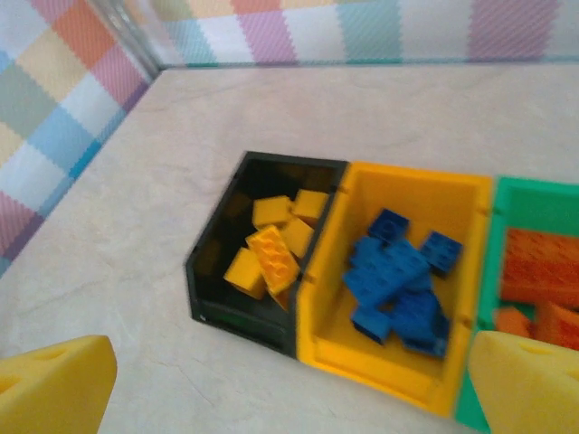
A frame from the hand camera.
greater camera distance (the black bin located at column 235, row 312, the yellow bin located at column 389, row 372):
The black bin.
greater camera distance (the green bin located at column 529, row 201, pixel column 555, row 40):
Pixel column 555, row 40.
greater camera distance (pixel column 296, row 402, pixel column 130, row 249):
Pixel column 130, row 249.
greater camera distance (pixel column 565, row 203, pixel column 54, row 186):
Pixel column 54, row 186.
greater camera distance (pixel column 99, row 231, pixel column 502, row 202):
Pixel column 99, row 231.
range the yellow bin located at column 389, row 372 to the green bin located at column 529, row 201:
17.2 centimetres.
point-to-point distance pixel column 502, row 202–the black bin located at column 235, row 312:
24.1 centimetres.
